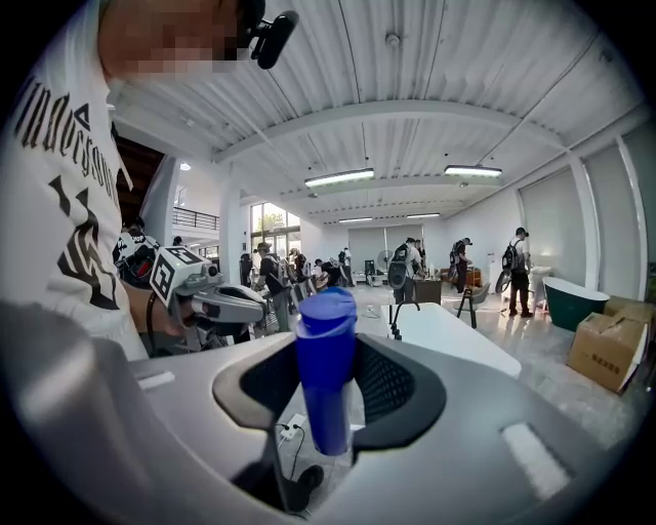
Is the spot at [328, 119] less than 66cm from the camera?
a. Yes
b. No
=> b.
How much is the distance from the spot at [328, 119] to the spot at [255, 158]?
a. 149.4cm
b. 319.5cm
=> a.
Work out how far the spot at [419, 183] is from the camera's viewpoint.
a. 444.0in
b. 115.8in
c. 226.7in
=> b.
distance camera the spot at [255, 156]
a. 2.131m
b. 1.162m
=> a.
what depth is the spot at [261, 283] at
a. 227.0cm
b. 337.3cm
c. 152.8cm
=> a.
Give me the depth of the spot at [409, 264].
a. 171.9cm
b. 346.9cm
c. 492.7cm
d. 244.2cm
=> d.
